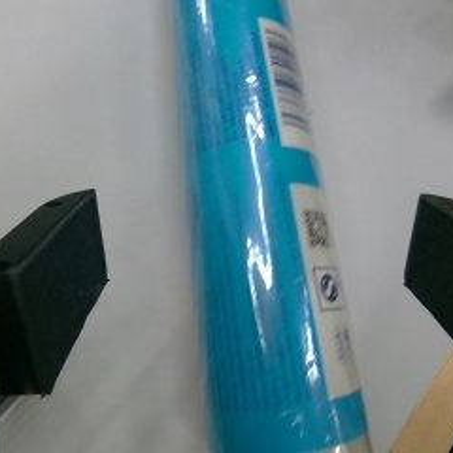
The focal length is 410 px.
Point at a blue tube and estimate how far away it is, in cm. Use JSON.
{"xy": [257, 218], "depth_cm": 14.8}
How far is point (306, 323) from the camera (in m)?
0.14
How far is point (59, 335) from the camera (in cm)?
8.1
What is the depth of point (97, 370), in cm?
18.0
